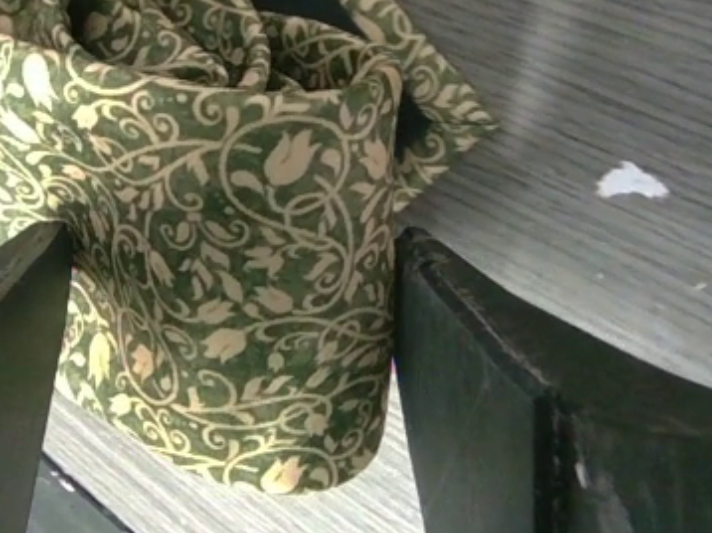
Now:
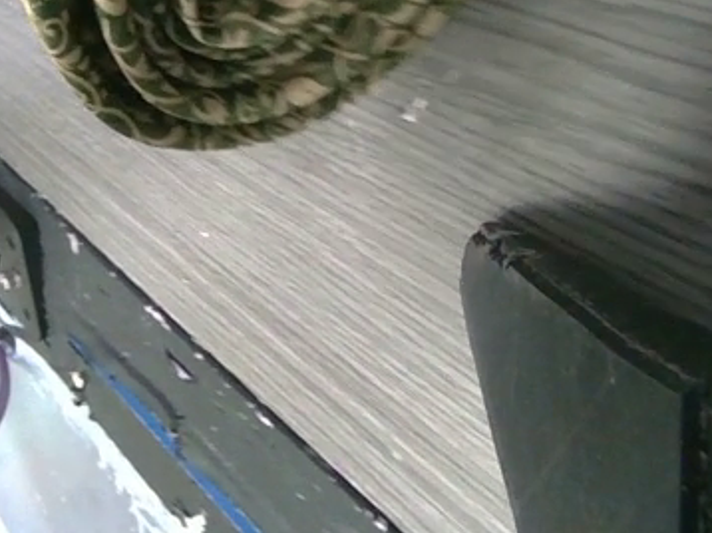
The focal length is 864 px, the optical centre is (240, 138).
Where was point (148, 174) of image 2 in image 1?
out of view
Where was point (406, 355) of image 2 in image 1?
hidden
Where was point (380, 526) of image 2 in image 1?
out of view
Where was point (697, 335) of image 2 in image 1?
on the gripper
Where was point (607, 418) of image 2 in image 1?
on the gripper
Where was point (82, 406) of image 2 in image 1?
out of view
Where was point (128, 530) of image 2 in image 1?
out of view
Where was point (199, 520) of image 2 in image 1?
out of view
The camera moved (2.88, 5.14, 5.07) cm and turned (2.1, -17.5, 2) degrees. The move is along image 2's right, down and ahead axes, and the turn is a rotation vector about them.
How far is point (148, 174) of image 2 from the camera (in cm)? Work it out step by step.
Same point in image 1: out of view, so can't triangulate
Depth by eye ≈ 25.1 cm
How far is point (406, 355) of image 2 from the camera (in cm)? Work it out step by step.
Same point in image 1: hidden, so can't triangulate
Depth by eye ≈ 18.0 cm
